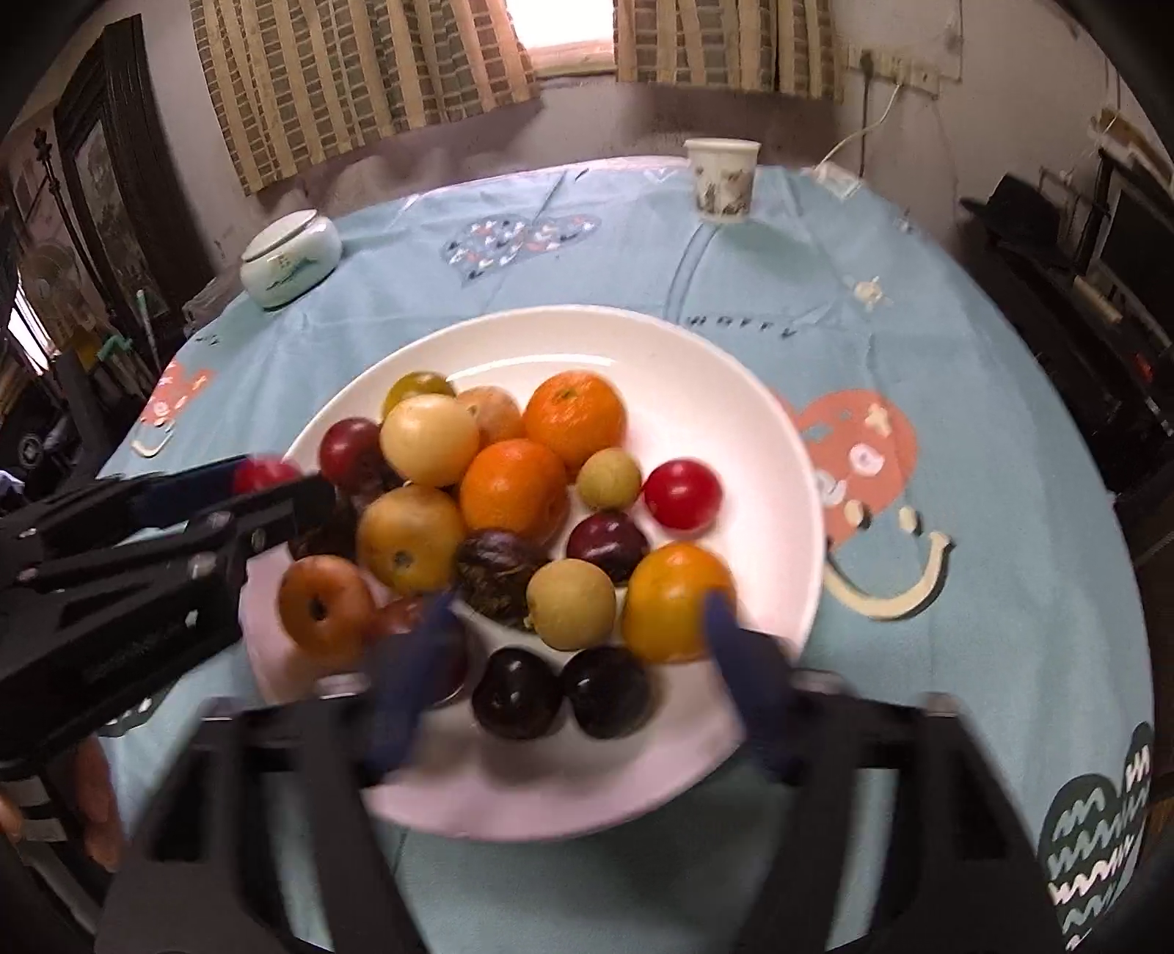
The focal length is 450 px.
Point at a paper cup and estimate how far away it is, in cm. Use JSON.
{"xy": [723, 166], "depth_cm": 32.2}
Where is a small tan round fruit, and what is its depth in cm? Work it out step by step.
Location: (430, 439)
Edge pixels: (404, 478), (455, 399)
Apparent span = sqrt((455 - 404)^2 + (478 - 399)^2) = 94 px
True span ≈ 3.7 cm
Depth = focal length * true span / apparent span = 450 * 3.7 / 94 = 17.7 cm
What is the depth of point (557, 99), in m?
0.751
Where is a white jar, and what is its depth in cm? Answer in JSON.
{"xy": [291, 253], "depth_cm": 38.5}
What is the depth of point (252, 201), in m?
0.926
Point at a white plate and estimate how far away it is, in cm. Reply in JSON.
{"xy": [690, 398], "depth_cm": 21.4}
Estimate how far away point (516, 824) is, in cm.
10.5
